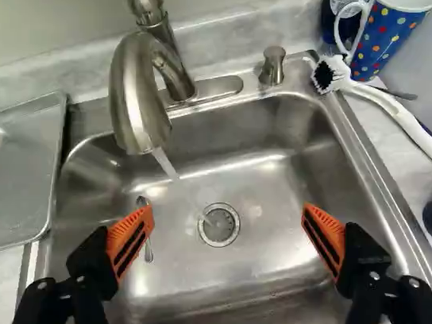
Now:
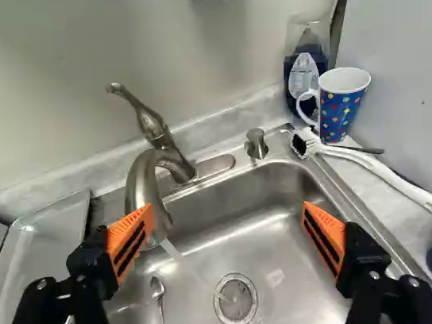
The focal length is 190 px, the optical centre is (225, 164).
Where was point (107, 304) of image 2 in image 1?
[91, 215]
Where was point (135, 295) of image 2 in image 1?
[121, 211]
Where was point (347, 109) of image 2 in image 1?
[395, 37]
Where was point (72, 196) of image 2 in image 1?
[45, 98]
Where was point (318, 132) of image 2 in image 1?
[348, 64]
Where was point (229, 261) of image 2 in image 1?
[218, 192]
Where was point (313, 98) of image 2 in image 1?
[359, 14]
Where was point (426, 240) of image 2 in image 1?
[428, 195]
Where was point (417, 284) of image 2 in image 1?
on the gripper
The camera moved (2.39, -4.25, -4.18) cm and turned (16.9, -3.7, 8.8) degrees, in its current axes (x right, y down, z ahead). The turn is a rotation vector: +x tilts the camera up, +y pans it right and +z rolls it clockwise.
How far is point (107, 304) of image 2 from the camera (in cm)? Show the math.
In image 1: (91, 215)
Lens distortion: small
With the camera's turn undone = (91, 215) rotated by (-16.9, 3.7, -8.8) degrees = (105, 301)
Shift in y = 301 - 304 = -3 px, too small to triangulate
Depth ≈ 43.3 cm
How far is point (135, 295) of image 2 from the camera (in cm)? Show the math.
In image 1: (121, 211)
Lens distortion: small
With the camera's turn undone = (121, 211) rotated by (-16.9, 3.7, -8.8) degrees = (137, 291)
Shift in y = 291 - 295 = -4 px, too small to triangulate
Depth ≈ 49.1 cm
